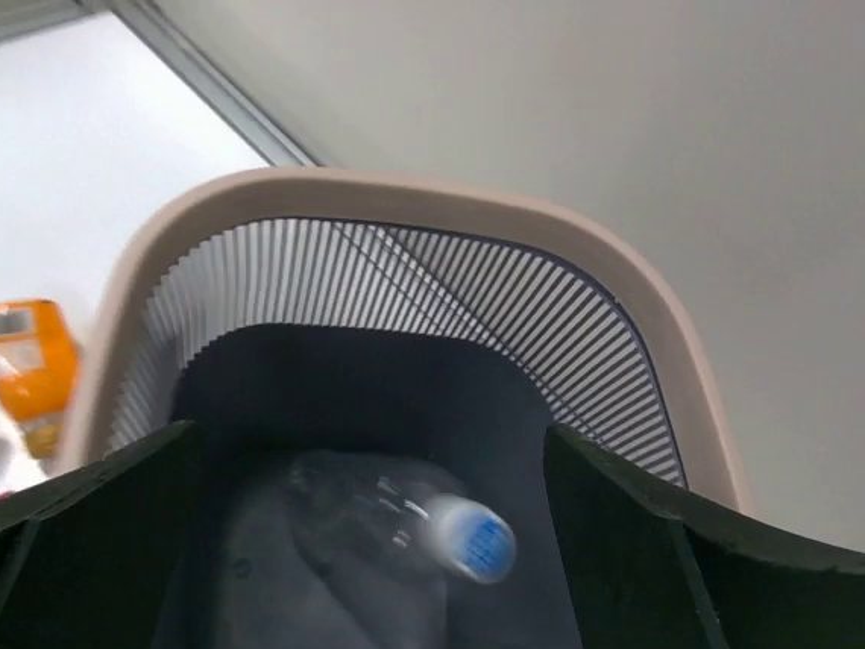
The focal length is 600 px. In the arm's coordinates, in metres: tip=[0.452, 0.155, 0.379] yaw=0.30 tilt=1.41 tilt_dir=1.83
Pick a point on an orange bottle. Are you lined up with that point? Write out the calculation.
Orange bottle: pixel (23, 341)
Going straight down, the gripper lands at: (269, 615)
Error right in the image ≈ -0.205 m
Error up in the image ≈ 0.173 m
Image right, in the arm's axes = (cos(yaw), sin(yaw)) = (cos(0.30), sin(0.30)) = (0.955, 0.296)
Image up, in the arm's axes = (-sin(yaw), cos(yaw)) = (-0.296, 0.955)
Move = error right * image right + error up * image up = -0.205 * (0.955, 0.296) + 0.173 * (-0.296, 0.955) = (-0.247, 0.105) m
Goal = tip + move = (0.452, 0.155) + (-0.247, 0.105) = (0.205, 0.260) m
Distance to move = sqrt((-0.247)^2 + 0.105^2) = 0.268 m
Lined up (within 0.02 m)? 0.268 >= 0.02, so no
